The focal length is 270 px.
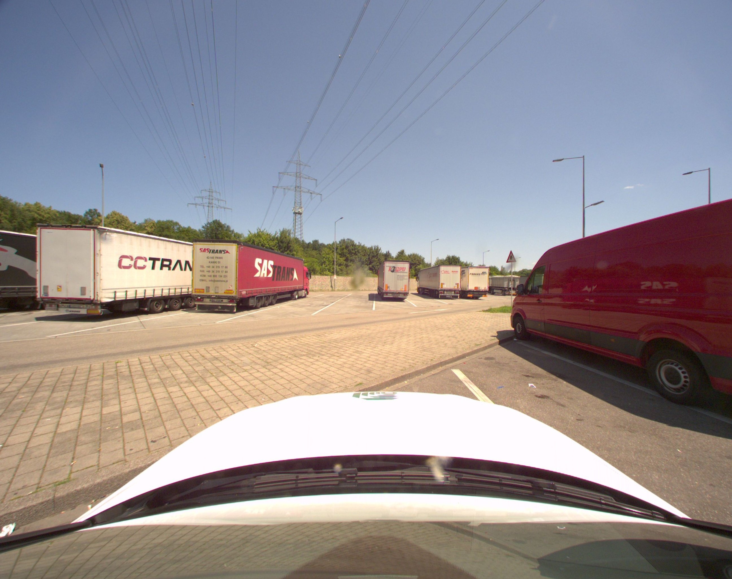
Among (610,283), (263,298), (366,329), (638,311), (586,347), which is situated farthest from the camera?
(263,298)

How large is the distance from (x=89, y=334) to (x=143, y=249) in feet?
18.9

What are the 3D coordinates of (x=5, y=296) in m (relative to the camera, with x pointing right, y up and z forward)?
(-17.71, -0.40, 13.26)

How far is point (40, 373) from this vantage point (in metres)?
4.33

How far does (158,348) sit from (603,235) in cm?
1000

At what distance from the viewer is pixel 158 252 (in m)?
14.5

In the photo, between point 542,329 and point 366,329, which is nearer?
point 542,329

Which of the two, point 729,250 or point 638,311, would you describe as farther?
point 638,311

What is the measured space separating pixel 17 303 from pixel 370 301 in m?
22.7

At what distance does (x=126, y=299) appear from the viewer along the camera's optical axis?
1281cm

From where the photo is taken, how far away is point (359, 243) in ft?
197

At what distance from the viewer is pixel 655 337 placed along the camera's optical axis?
407cm

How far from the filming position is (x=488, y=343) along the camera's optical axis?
705 centimetres

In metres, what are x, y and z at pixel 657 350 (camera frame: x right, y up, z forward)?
(3.99, -0.86, 3.82)

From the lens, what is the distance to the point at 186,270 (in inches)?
658

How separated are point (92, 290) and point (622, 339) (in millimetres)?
17064

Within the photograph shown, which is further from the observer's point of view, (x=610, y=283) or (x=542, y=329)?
(x=542, y=329)

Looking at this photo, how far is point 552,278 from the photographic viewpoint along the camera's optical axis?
255 inches

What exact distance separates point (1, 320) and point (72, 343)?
330 inches

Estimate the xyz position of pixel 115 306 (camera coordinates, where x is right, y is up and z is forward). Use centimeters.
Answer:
(-1187, -85, 1271)

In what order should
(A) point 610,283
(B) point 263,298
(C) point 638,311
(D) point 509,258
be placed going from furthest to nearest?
(B) point 263,298 → (D) point 509,258 → (A) point 610,283 → (C) point 638,311

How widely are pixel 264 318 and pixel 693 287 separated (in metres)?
14.3

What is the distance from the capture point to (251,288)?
16786 millimetres
